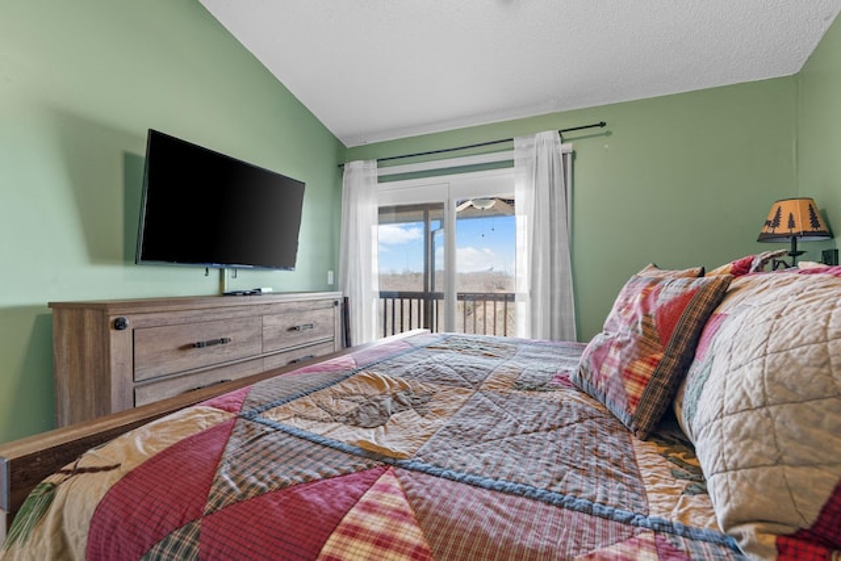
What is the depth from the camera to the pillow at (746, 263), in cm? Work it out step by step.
Edge pixels: (705, 274), (787, 253)
Actual size across the view ≈ 23.9 cm
Size in the image = √((787 - 705)² + (274 - 253)²) = 85 px
Focal length ≈ 380 px
Distance = focal length · actual size / size in the image = 380 · 23.9 / 85 = 106.8 cm
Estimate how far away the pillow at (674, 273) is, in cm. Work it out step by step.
Edge pixels: (639, 270), (704, 274)
Actual size across the view ≈ 21.1 cm
Size in the image = √((704 - 639)² + (274 - 270)²) = 65 px
Distance = focal length · actual size / size in the image = 380 · 21.1 / 65 = 123.4 cm
